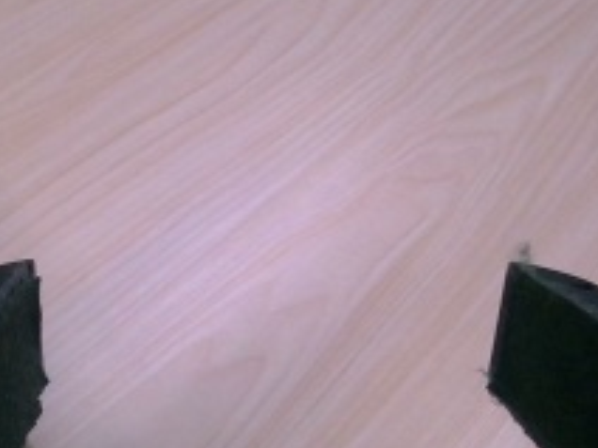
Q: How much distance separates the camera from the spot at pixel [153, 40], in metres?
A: 0.349 m
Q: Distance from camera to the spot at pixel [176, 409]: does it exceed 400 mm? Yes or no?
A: no
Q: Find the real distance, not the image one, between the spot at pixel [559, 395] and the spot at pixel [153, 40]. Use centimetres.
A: 31.6 cm
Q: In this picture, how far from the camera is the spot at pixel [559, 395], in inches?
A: 3.4 in
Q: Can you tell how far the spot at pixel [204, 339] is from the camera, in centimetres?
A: 25.7 cm
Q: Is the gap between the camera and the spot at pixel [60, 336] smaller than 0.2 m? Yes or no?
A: no
